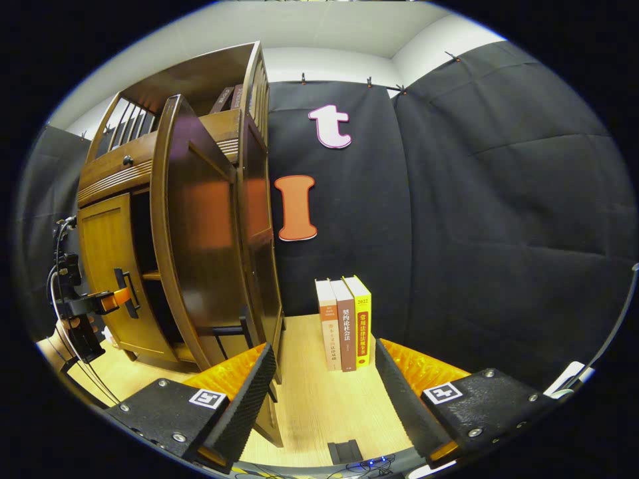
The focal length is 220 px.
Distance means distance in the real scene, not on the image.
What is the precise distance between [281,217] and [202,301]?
775 millimetres

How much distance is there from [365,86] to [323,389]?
163.0 cm

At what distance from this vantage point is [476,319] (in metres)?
0.627

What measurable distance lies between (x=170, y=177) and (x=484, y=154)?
92.9 centimetres

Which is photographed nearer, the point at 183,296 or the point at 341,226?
the point at 183,296

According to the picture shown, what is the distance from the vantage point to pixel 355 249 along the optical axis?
3.184ft

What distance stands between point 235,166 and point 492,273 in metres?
0.891

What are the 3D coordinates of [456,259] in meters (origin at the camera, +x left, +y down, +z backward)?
(-0.586, 0.095, -0.770)

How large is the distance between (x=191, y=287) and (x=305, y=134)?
0.980 metres

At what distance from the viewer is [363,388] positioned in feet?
1.359

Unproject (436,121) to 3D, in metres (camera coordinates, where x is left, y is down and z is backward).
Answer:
(-0.570, -0.663, -0.772)

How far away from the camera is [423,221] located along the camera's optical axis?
3.103 feet

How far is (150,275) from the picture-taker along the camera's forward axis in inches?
14.95

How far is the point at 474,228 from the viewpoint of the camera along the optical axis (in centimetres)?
67.9

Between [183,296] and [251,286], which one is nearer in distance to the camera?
[183,296]

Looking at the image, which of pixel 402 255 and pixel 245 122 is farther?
pixel 402 255

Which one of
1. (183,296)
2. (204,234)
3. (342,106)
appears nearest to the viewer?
(183,296)

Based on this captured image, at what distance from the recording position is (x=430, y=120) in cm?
80.9

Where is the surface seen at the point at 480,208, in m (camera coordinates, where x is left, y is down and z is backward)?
(-0.621, -0.140, -0.638)

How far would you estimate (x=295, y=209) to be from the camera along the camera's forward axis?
90.8 centimetres

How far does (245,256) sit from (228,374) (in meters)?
0.317

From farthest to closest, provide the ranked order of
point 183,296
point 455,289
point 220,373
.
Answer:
point 455,289 → point 183,296 → point 220,373

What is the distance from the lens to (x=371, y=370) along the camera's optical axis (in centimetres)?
48.9
